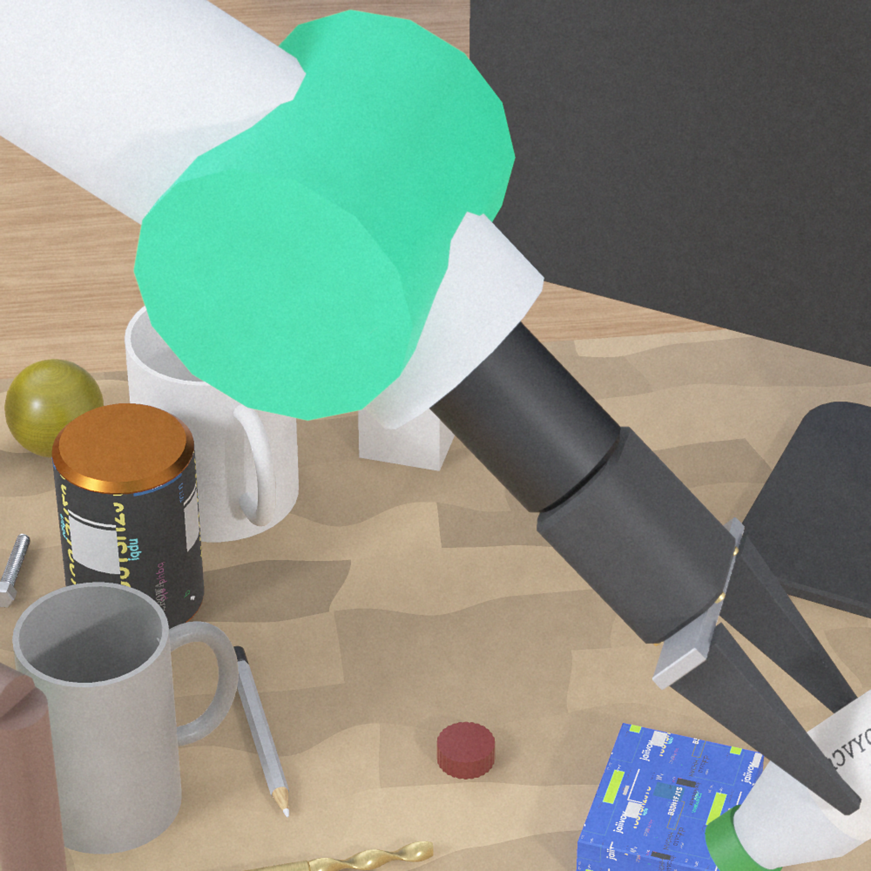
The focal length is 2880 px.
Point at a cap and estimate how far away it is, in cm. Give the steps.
Position in the image: (465, 750)
Endpoints: (436, 750), (495, 750)
Apparent size = 495 - 436 = 59 px
Real size ~ 3.0 cm
Distance = focal length * real size / apparent size = 2880 * 3.0 / 59 = 146.4 cm
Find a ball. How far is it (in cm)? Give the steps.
Position in the image: (48, 401)
Endpoints: (13, 436), (82, 368)
Apparent size = sqrt((82 - 13)**2 + (436 - 368)**2) = 97 px
Real size ~ 5.5 cm
Distance = focal length * real size / apparent size = 2880 * 5.5 / 97 = 163.3 cm
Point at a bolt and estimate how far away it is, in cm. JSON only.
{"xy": [13, 570], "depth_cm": 156.8}
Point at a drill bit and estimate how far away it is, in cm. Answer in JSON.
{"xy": [360, 860], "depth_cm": 140.4}
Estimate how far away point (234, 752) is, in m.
1.47
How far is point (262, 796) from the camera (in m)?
1.45
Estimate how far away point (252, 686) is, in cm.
149.7
